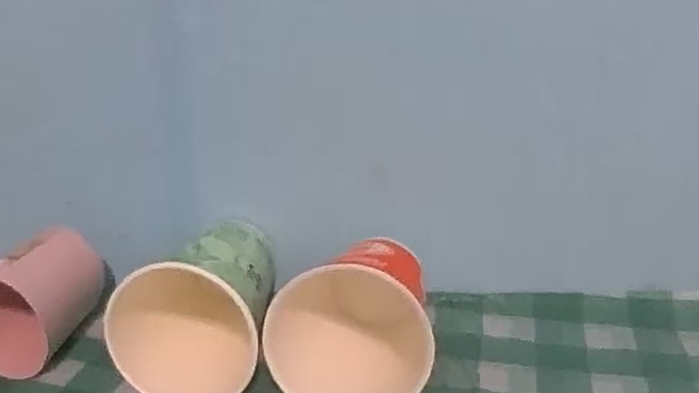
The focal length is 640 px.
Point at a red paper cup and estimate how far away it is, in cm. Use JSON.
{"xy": [348, 332], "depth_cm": 35.5}
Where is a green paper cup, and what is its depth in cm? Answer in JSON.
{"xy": [182, 323], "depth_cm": 37.6}
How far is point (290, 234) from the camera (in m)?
0.434
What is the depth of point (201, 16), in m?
0.371
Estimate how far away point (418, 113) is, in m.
0.390
